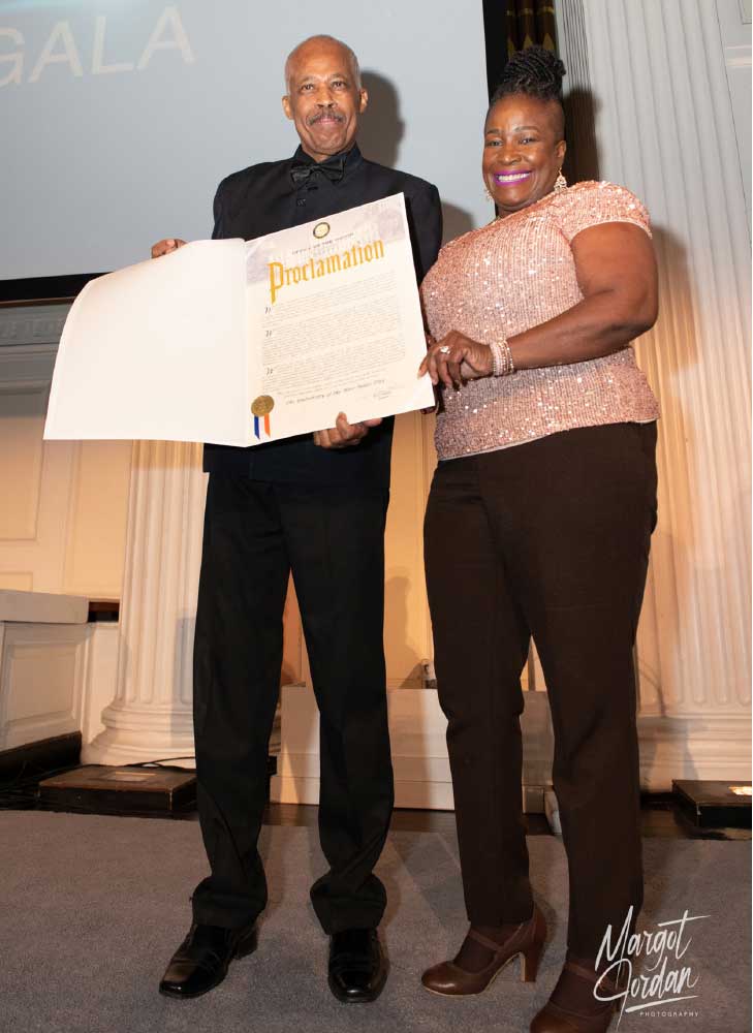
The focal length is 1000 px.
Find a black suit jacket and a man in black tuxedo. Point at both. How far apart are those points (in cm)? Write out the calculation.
Black suit jacket: pixel (293, 208), depth: about 202.6 cm
Man in black tuxedo: pixel (325, 564), depth: about 189.6 cm
Difference across the image: about 71.7 cm
Depth difference = 202.6 - 189.6 = 13.0 cm
Distance = sqrt(difference across the image^2 + depth difference^2) = sqrt(71.7^2 + 13.0^2) = 72.9 cm
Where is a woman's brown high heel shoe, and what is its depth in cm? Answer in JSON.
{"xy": [501, 957], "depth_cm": 175.9}
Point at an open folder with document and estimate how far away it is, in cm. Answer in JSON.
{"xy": [249, 337], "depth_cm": 187.3}
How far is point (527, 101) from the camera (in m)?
1.835
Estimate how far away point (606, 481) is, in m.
1.651
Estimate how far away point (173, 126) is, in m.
2.787
